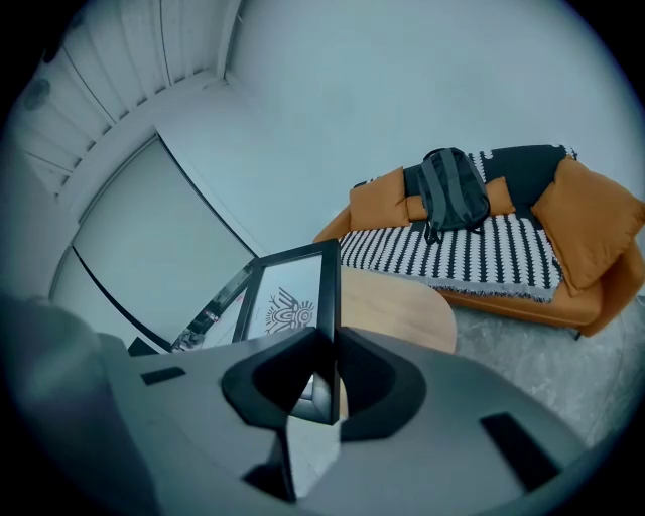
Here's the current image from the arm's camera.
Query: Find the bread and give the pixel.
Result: Not in view
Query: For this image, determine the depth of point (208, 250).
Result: 150 centimeters
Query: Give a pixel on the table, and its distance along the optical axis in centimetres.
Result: (398, 308), 48 centimeters
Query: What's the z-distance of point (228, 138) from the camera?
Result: 129 centimeters
